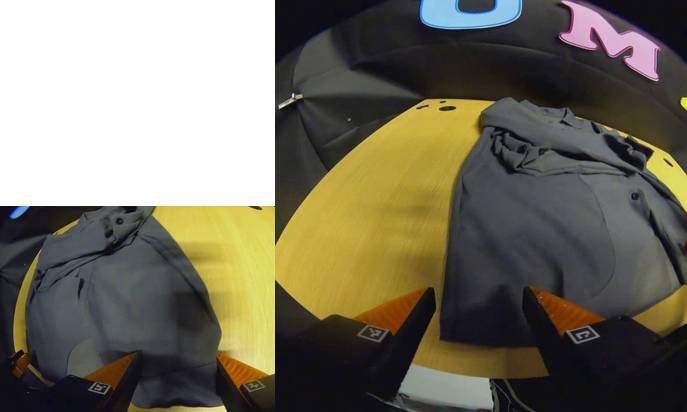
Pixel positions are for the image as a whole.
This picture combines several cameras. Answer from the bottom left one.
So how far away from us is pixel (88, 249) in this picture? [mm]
about 226 mm
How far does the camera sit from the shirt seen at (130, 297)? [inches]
about 7.5 in
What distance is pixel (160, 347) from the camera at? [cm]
about 14.8 cm
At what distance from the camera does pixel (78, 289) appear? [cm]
about 23.2 cm
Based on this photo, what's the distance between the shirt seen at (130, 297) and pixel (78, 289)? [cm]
about 11.4 cm
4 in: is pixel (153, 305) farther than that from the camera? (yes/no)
yes
